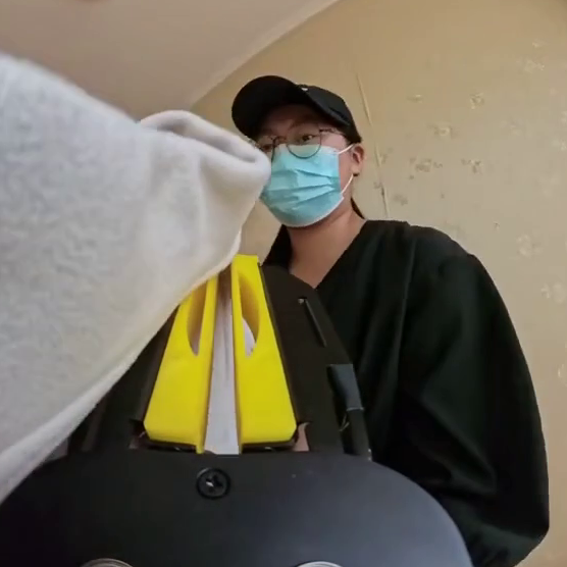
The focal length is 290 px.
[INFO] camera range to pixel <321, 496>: 4.8cm
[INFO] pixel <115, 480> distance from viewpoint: 4.3cm
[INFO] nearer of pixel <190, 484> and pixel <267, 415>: pixel <190, 484>
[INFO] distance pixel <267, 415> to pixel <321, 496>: 2.5cm
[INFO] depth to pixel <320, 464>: 5.3cm
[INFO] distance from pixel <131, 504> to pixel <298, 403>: 4.6cm
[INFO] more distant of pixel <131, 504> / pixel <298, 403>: pixel <298, 403>
